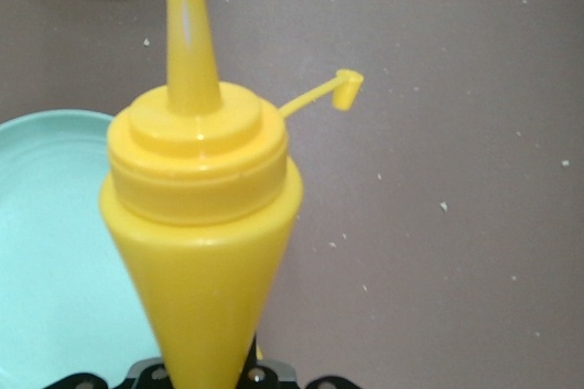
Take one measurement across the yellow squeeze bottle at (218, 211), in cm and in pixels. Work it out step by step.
Actual size: about 3.8 cm
Edge pixels: (109, 172), (288, 237)
Apparent size = sqrt((288 - 109)^2 + (237 - 172)^2) = 190 px
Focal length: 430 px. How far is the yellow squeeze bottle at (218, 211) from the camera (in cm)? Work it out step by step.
Depth = focal length * actual size / apparent size = 430 * 3.8 / 190 = 8.6 cm
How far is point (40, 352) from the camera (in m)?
0.270
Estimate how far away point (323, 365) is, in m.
0.269
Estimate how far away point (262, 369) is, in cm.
11.9
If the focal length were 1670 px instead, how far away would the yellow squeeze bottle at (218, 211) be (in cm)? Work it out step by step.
Depth = focal length * actual size / apparent size = 1670 * 3.8 / 190 = 33.4 cm
